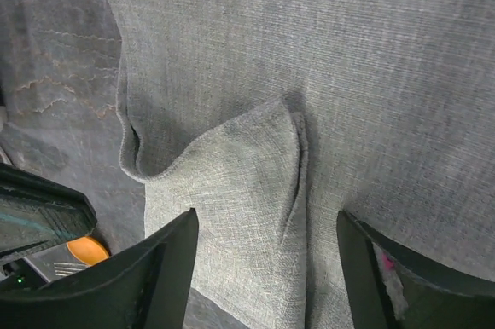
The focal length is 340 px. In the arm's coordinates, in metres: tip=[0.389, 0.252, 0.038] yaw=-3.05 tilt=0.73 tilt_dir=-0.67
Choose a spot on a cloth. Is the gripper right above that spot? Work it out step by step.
Cloth: pixel (412, 70)
Where the gripper would land: (281, 208)
Error right in the image ≈ 0.047 m
Error up in the image ≈ 0.065 m
Image right, in the arm's axes = (cos(yaw), sin(yaw)) = (cos(-3.05), sin(-3.05)) = (-0.996, -0.091)
Image up, in the arm's axes = (-sin(yaw), cos(yaw)) = (0.091, -0.996)
Move = error right · image right + error up · image up = 0.047 · (-0.996, -0.091) + 0.065 · (0.091, -0.996) = (-0.041, -0.069) m
Goal = tip + move = (0.389, 0.252) + (-0.041, -0.069) = (0.348, 0.183) m
Distance to move = √((-0.041)² + (-0.069)²) = 0.080 m
Lined up (within 0.02 m)? 0.080 ≥ 0.02, so no
